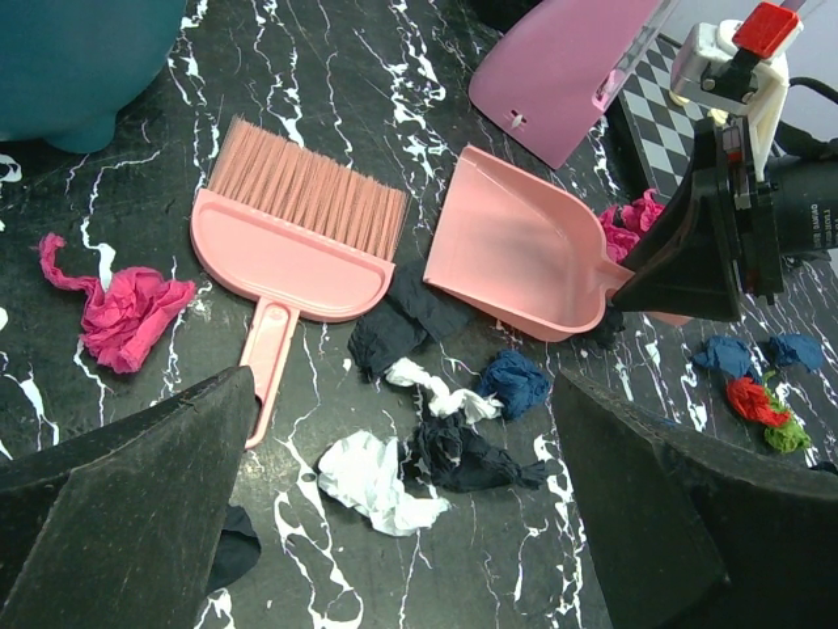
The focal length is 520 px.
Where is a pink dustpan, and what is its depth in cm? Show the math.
Location: (519, 245)
Endpoints: (443, 211), (609, 294)
Size in pixels = sqrt((609 - 443)^2 + (294 - 211)^2) = 186 px
Real size: about 13.4 cm
Distance = focal length * real size / size in pixels = 520 * 13.4 / 186 = 37.5 cm
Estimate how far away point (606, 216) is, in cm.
45.4
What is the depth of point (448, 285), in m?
0.33
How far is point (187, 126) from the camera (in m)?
0.31
